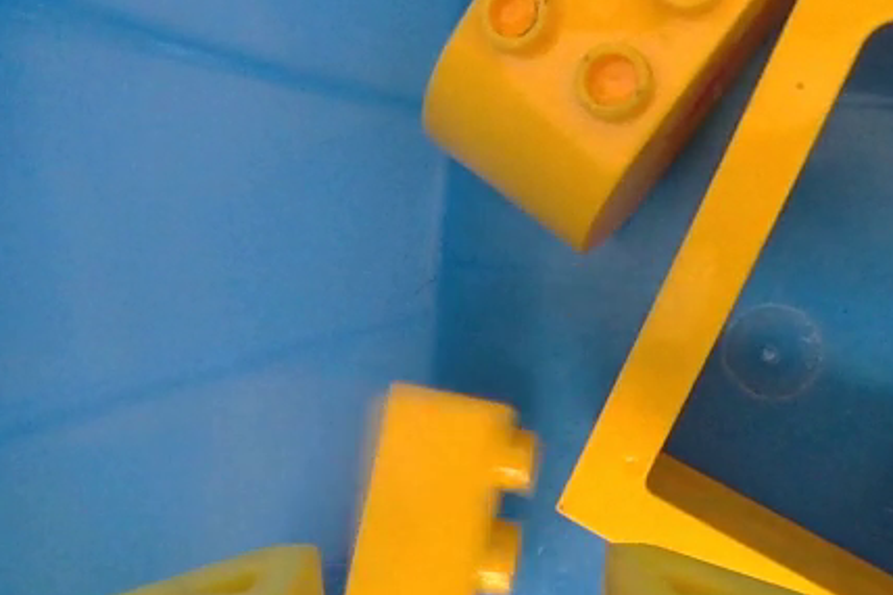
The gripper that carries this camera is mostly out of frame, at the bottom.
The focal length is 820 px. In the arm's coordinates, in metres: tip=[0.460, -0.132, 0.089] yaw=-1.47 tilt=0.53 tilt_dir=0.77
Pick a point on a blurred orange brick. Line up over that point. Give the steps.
Blurred orange brick: pixel (422, 554)
Spot straight below the gripper: (576, 458)
Error right in the image ≈ -0.016 m
Error up in the image ≈ -0.007 m
Image right, in the arm's axes = (cos(yaw), sin(yaw)) = (cos(-1.47), sin(-1.47)) = (0.101, -0.995)
Image up, in the arm's axes = (-sin(yaw), cos(yaw)) = (0.995, 0.101)
Move = error right × image right + error up × image up = -0.016 × (0.101, -0.995) + (-0.007) × (0.995, 0.101) = (-0.009, 0.015) m
Goal = tip + move = (0.460, -0.132) + (-0.009, 0.015) = (0.451, -0.117) m
Length of the move = √((-0.009)² + 0.015²) = 0.017 m
Already lined up (within 0.02 m)? 0.017 < 0.02, so yes
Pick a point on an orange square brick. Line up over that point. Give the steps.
Orange square brick: pixel (626, 9)
Spot straight below the gripper: (576, 458)
Error right in the image ≈ 0.015 m
Error up in the image ≈ 0.070 m
Image right, in the arm's axes = (cos(yaw), sin(yaw)) = (cos(-1.47), sin(-1.47)) = (0.101, -0.995)
Image up, in the arm's axes = (-sin(yaw), cos(yaw)) = (0.995, 0.101)
Move = error right × image right + error up × image up = 0.015 × (0.101, -0.995) + 0.070 × (0.995, 0.101) = (0.071, -0.008) m
Goal = tip + move = (0.460, -0.132) + (0.071, -0.008) = (0.531, -0.140) m
Length of the move = √(0.071² + (-0.008)²) = 0.071 m
Already lined up (within 0.02 m)? 0.071 ≥ 0.02, so no
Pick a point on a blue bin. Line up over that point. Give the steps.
Blue bin: pixel (84, 199)
Spot straight below the gripper: (576, 458)
Error right in the image ≈ -0.036 m
Error up in the image ≈ 0.044 m
Image right, in the arm's axes = (cos(yaw), sin(yaw)) = (cos(-1.47), sin(-1.47)) = (0.101, -0.995)
Image up, in the arm's axes = (-sin(yaw), cos(yaw)) = (0.995, 0.101)
Move = error right × image right + error up × image up = -0.036 × (0.101, -0.995) + 0.044 × (0.995, 0.101) = (0.040, 0.040) m
Goal = tip + move = (0.460, -0.132) + (0.040, 0.040) = (0.500, -0.092) m
Length of the move = √(0.040² + 0.040²) = 0.057 m
Already lined up (within 0.02 m)? 0.057 ≥ 0.02, so no
